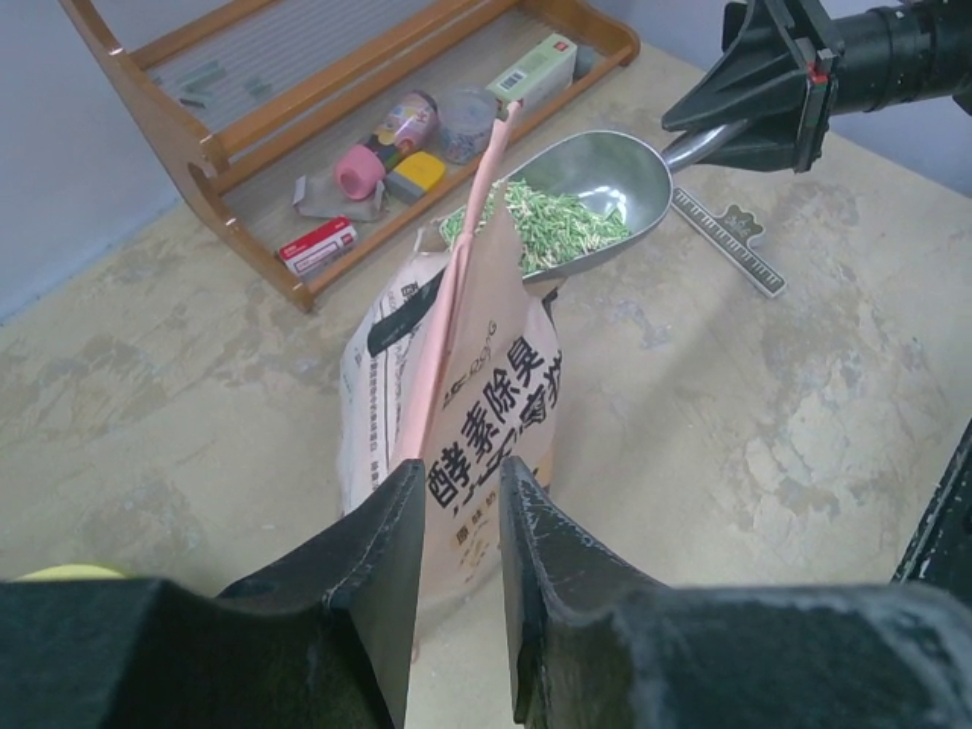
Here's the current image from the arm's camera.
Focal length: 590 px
* **distance, fingertips to the bag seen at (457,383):** 3.9 in
* **distance from fingertips to the silver metal scoop seen at (612,170):** 11.0 in
